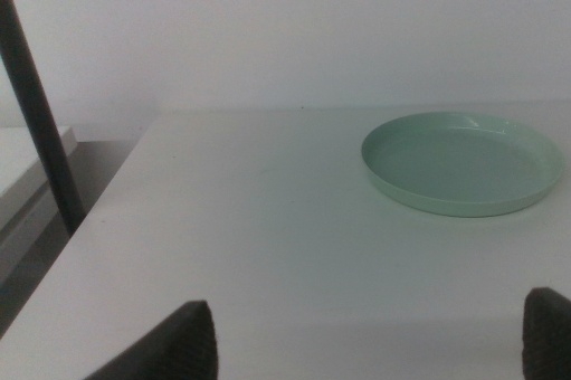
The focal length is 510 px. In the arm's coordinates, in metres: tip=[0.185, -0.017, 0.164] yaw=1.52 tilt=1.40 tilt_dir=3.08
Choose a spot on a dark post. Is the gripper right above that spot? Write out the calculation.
Dark post: at (20, 68)
Going straight down, the gripper lands: below the picture
Offset right in the picture ≈ -0.240 m
Offset up in the picture ≈ 0.273 m
Picture right, in the arm's axes = (cos(yaw), sin(yaw)) = (cos(1.52), sin(1.52)) = (0.051, 0.999)
Picture up, in the arm's axes = (-sin(yaw), cos(yaw)) = (-0.999, 0.051)
Move = offset right * picture right + offset up * picture up = -0.240 * (0.051, 0.999) + 0.273 * (-0.999, 0.051) = (-0.285, -0.226) m
Goal = tip + move = (0.185, -0.017) + (-0.285, -0.226) = (-0.100, -0.243) m
Distance to move = sqrt((-0.285)^2 + (-0.226)^2) = 0.364 m
Lined up (within 0.02 m)? 0.364 >= 0.02, so no
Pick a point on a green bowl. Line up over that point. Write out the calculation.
Green bowl: at (460, 163)
Going straight down, the gripper lands: below the picture
Offset right in the picture ≈ 0.106 m
Offset up in the picture ≈ 0.361 m
Picture right, in the arm's axes = (cos(yaw), sin(yaw)) = (cos(1.52), sin(1.52)) = (0.051, 0.999)
Picture up, in the arm's axes = (-sin(yaw), cos(yaw)) = (-0.999, 0.051)
Move = offset right * picture right + offset up * picture up = 0.106 * (0.051, 0.999) + 0.361 * (-0.999, 0.051) = (-0.355, 0.124) m
Goal = tip + move = (0.185, -0.017) + (-0.355, 0.124) = (-0.170, 0.107) m
Distance to move = sqrt((-0.355)^2 + 0.124^2) = 0.376 m
Already lined up (within 0.02 m)? 0.376 >= 0.02, so no
